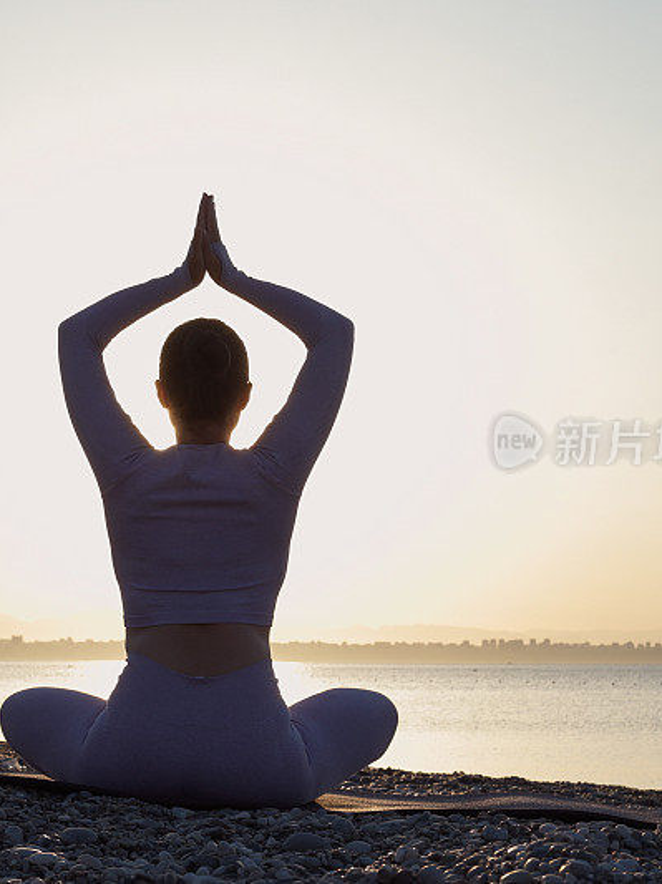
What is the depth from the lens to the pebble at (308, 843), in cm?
441.8
